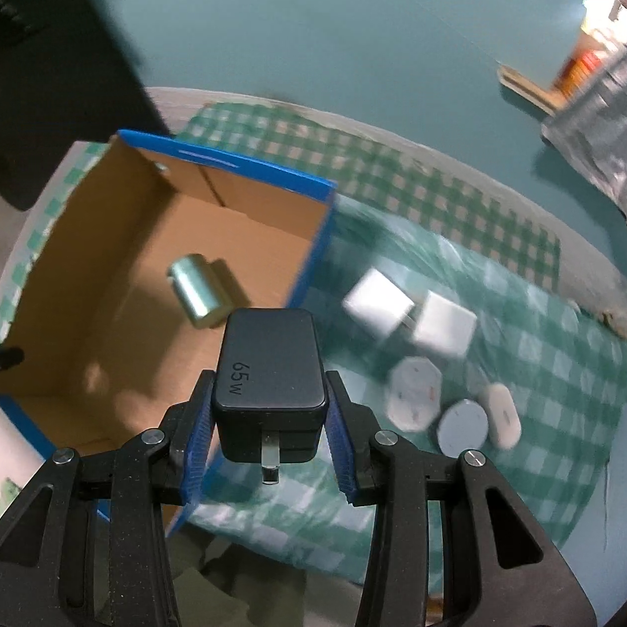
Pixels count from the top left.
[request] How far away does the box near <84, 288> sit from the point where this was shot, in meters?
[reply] 0.294 meters
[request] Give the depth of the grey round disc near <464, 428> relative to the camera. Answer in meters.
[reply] 0.222 meters
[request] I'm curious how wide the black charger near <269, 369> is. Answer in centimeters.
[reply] 3.7 centimeters
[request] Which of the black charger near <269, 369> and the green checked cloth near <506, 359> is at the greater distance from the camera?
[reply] the green checked cloth
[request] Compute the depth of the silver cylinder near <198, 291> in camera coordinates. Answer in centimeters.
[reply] 26.7 centimeters
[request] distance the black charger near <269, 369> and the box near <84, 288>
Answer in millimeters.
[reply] 282 millimeters
